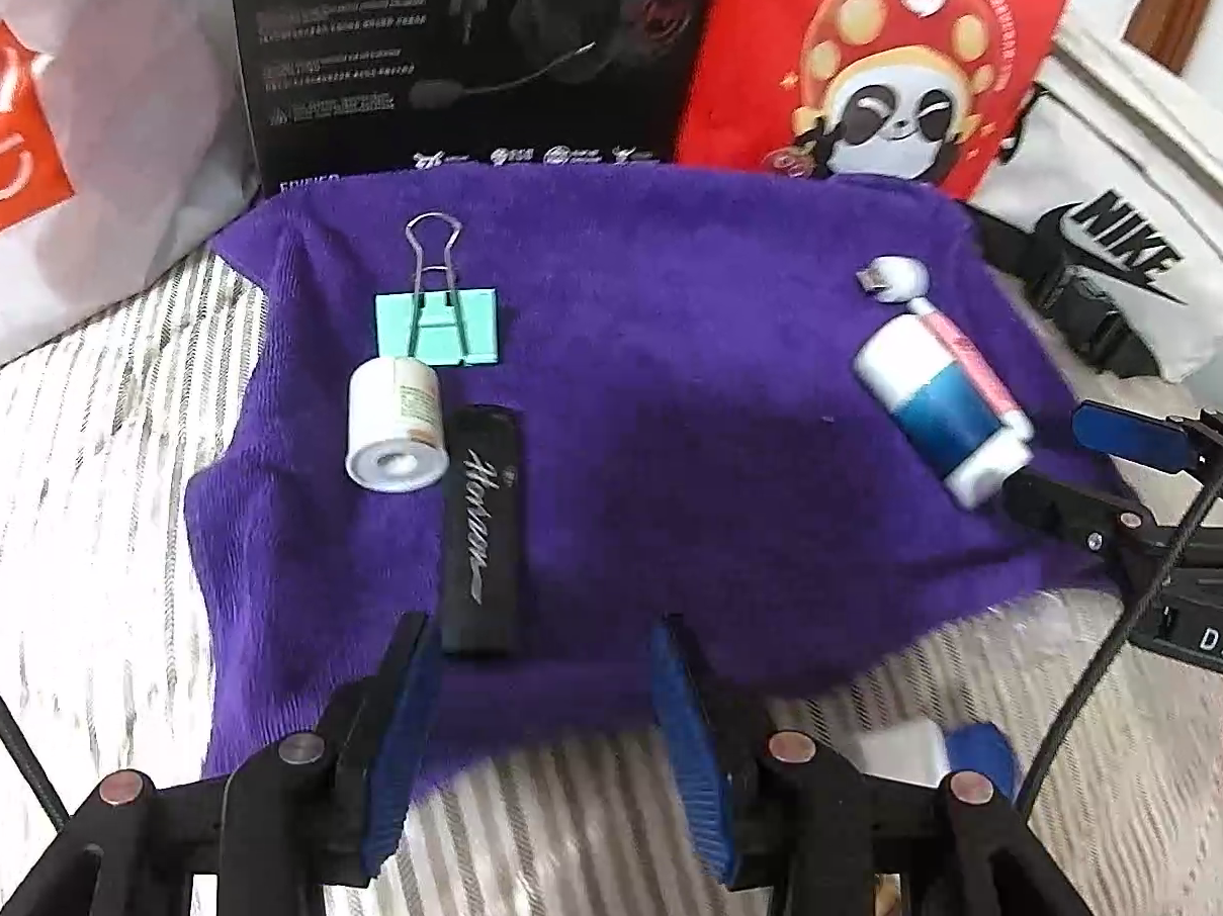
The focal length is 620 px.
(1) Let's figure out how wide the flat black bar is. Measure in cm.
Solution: ~2.3 cm
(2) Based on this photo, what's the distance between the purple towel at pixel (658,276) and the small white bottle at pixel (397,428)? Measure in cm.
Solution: ~14.2 cm
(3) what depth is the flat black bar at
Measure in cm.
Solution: ~17.2 cm
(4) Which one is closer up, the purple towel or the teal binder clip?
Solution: The teal binder clip
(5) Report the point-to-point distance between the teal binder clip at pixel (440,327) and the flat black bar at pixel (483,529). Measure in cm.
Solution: ~7.8 cm
